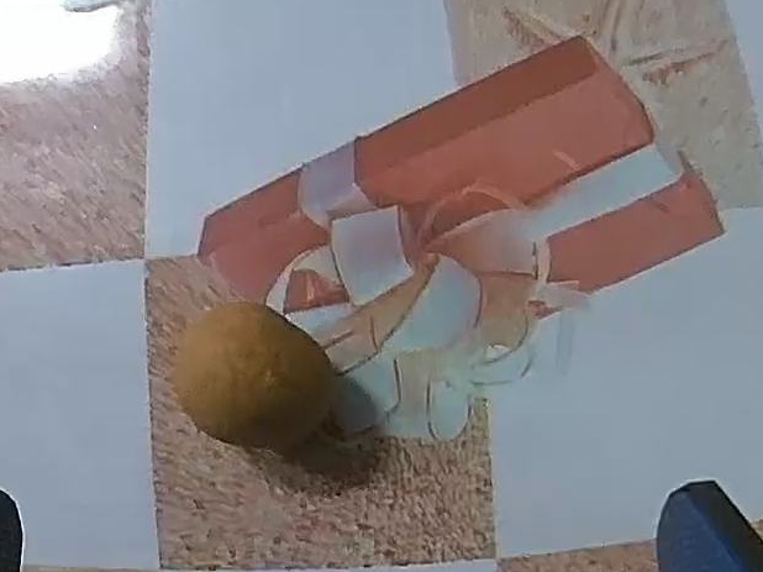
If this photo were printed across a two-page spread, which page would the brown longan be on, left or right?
Left

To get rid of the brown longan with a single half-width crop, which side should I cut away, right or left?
Left

